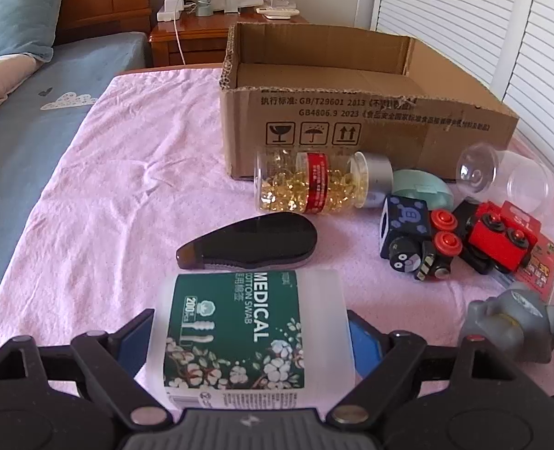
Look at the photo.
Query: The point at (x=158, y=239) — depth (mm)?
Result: 214mm
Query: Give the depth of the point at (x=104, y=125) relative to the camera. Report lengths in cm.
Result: 31.1cm
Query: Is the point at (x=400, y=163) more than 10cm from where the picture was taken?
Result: yes
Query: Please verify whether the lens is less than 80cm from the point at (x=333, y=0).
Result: no
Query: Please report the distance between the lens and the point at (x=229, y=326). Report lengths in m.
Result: 0.126m
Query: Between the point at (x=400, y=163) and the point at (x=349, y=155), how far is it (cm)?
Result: 4.6cm
